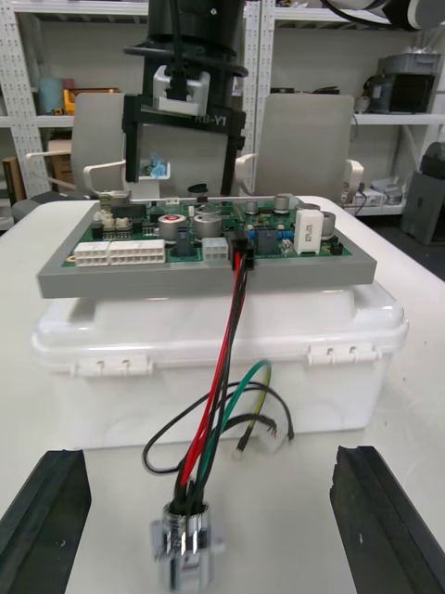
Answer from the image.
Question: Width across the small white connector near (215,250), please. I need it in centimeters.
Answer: 1.6 cm, roughly.

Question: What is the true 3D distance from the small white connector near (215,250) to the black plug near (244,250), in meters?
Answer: That's roughly 0.018 m.

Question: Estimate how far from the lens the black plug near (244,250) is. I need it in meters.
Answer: 0.212 m from the camera.

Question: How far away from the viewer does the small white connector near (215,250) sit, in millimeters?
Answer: Estimated at 218 mm.

